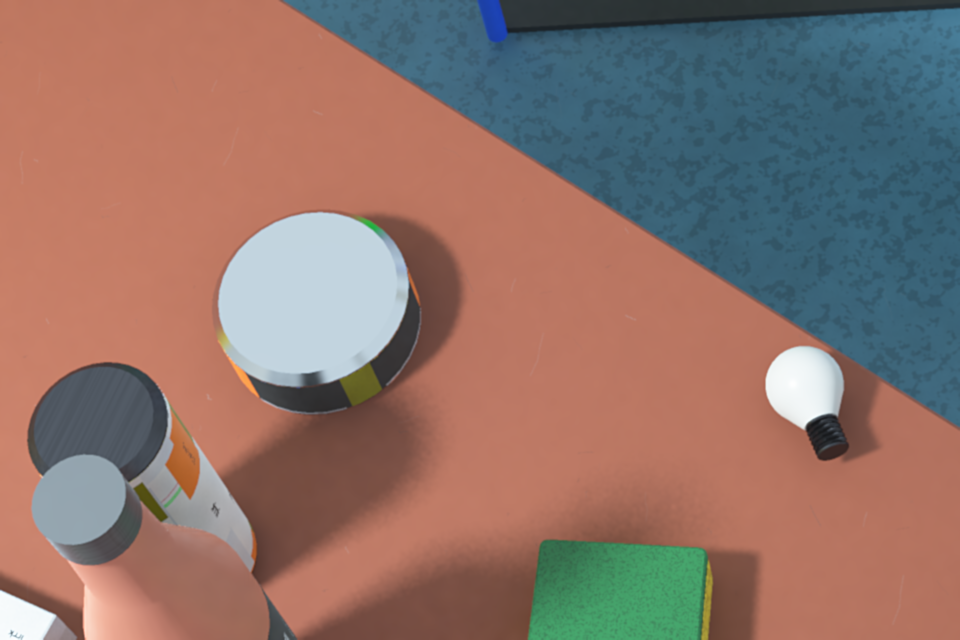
The camera depth at the can seen at (317, 311) is 929 mm.
From the viewpoint of this photo, the bulb seen at (810, 397) is 881 mm away.
As far as I can tell, the spot at (183, 511) is 837 mm from the camera.
The distance of the can seen at (317, 311) from the spot at (303, 394) is about 35 mm.
The camera sees the spot at (286, 228) at a depth of 951 mm.
